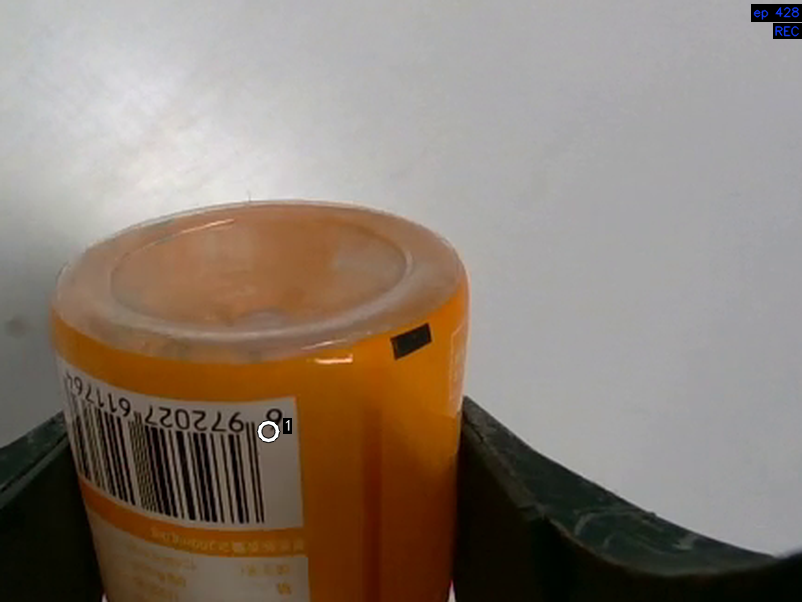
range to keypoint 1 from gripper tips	63mm
